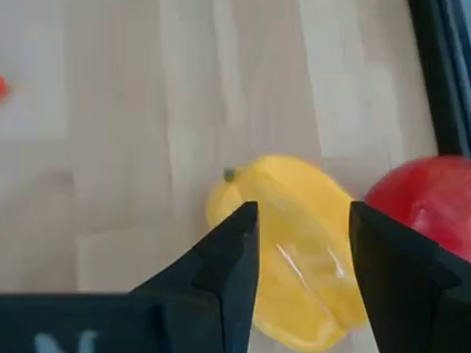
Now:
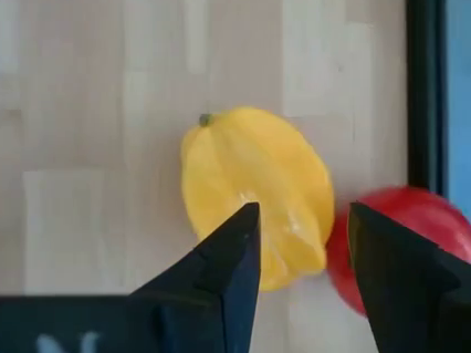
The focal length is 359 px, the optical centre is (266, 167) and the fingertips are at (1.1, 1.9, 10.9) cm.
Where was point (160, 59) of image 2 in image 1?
[201, 114]
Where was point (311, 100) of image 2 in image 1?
[344, 138]
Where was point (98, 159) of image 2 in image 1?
[148, 218]
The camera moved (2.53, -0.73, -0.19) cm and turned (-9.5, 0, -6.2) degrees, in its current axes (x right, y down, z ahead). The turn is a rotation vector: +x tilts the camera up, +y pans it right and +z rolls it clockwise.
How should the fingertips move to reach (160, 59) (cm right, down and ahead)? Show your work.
In image 1: (201, 114)
Lens distortion: small
With the camera's turn undone = (201, 114) rotated by (9.5, 0, 6.2) degrees = (208, 44)
Shift in x = 208 - 160 = 48 px
Pixels from centre = 208 - 266 = -58 px
Depth = (focal length * move right - pixels from centre * move ahead) / shift = (359 * 2.53 - (-58) * (-0.19)) / 48 = (908.27 - 11.02) / 48 = 897.25 / 48 = 18.7 cm
Right of the camera = (x - centre x) * depth / focal length = (160 - 266) * 18.7 / 359 = -5.5 cm
Down from the camera = (y - centre y) * depth / focal length = (59 - 167) * 18.7 / 359 = -5.6 cm
Offset = (right, down, depth) - fingertips = (-5.5, -5.6, 18.7) - (1.1, 1.9, 10.9) = (-6.6, -7.5, 7.8) cm
Is that point where the fingertips would close? no
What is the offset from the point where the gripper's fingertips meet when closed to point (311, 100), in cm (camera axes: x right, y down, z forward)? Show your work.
In image 1: (344, 138)
Lens distortion: small
With the camera's turn undone = (344, 138) rotated by (9.5, 0, 6.2) degrees = (352, 86)
Shift in x = 352 - 311 = 41 px
Pixels from centre = 352 - 266 = 86 px
Depth = (focal length * move right - pixels from centre * move ahead) / shift = (359 * 2.53 - 86 * (-0.19)) / 41 = (908.27 - (-16.34)) / 41 = 924.61 / 41 = 22.6 cm
Right of the camera = (x - centre x) * depth / focal length = (311 - 266) * 22.6 / 359 = 2.8 cm
Down from the camera = (y - centre y) * depth / focal length = (100 - 167) * 22.6 / 359 = -4.2 cm
Offset = (right, down, depth) - fingertips = (2.8, -4.2, 22.6) - (1.1, 1.9, 10.9) = (1.7, -6.1, 11.7) cm
Is that point where the fingertips would close? no
